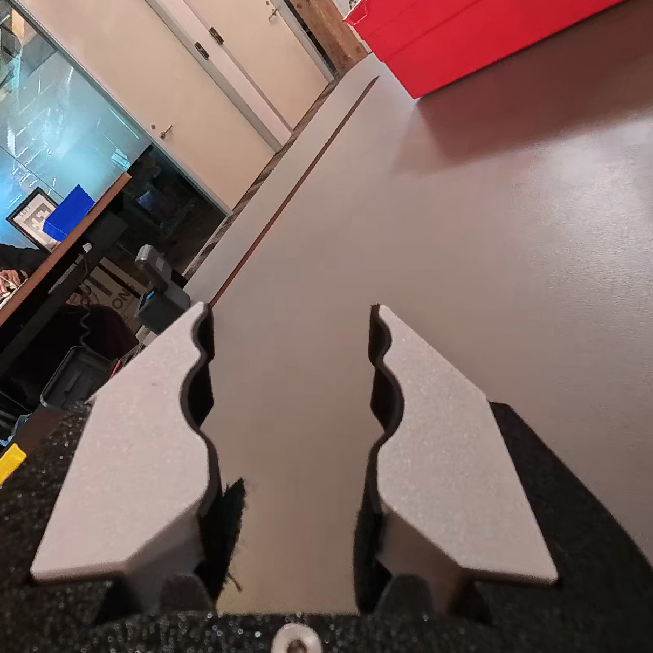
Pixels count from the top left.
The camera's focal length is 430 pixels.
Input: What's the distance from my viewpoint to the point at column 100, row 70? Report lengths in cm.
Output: The depth of the point at column 100, row 70 is 361.4 cm.
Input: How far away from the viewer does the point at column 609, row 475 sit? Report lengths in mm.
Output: From where the picture was taken, the point at column 609, row 475 is about 134 mm away.
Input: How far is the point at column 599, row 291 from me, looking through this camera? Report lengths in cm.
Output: The estimated depth of the point at column 599, row 291 from the camera is 17.9 cm.
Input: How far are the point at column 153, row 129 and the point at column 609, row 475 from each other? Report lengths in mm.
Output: The segment joining the point at column 153, row 129 and the point at column 609, row 475 has a length of 4475 mm.
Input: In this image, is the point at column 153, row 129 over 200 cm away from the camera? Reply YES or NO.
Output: YES
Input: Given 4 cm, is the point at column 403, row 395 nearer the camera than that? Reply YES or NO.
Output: NO
